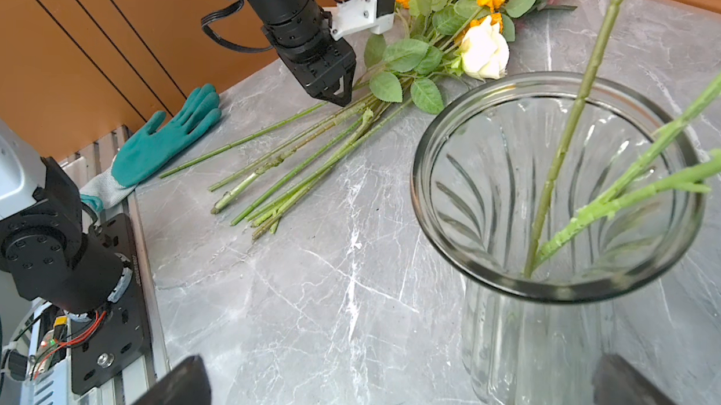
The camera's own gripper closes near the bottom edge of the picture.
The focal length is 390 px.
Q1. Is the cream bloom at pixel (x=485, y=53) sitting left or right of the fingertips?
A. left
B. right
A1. B

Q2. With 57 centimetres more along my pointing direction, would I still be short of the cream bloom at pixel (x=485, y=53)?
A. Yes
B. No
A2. B

